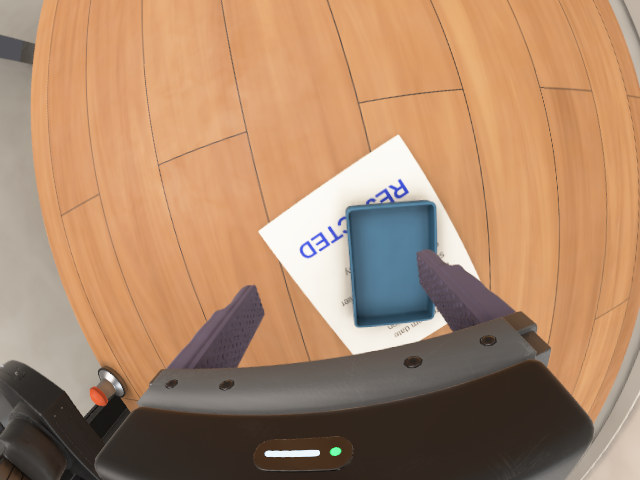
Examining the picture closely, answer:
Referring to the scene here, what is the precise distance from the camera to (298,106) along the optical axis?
261mm

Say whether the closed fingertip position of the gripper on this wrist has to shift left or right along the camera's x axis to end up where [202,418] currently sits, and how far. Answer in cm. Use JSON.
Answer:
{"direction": "left", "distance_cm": 4.0}

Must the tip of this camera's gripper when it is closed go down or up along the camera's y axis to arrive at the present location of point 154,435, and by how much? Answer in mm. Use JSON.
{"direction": "down", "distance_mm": 17}

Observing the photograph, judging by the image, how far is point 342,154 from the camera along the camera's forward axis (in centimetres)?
27.0

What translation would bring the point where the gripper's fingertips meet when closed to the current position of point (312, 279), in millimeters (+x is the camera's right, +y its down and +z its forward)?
(-20, 13, 118)

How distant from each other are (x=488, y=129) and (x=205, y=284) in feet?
1.238

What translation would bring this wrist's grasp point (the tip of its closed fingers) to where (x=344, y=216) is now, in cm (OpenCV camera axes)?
(1.3, -5.5, 9.9)

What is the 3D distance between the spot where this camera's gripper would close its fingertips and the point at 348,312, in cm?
13.6

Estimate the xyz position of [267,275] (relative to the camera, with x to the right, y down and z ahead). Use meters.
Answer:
(-0.059, 0.040, 0.306)

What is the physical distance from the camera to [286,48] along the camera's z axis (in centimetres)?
24.6

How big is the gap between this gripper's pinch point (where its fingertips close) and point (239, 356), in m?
0.079

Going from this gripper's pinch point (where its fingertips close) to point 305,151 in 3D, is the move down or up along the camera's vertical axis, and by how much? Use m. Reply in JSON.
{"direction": "up", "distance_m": 0.121}

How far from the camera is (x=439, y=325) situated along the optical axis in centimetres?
30.4

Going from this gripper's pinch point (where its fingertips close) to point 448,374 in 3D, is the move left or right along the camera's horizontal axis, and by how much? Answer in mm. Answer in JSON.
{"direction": "right", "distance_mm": 17}

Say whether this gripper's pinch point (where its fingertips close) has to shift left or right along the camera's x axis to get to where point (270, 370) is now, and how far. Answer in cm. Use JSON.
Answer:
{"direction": "left", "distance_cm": 2.6}

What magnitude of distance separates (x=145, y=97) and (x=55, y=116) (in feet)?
0.731

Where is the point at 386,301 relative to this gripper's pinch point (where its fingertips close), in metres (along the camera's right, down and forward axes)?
(0.063, 0.038, 0.115)

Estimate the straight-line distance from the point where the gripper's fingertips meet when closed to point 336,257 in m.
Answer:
0.111

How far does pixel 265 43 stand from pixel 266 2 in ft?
0.197

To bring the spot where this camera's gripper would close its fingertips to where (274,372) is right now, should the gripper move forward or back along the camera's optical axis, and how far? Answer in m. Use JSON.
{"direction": "back", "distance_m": 0.113}
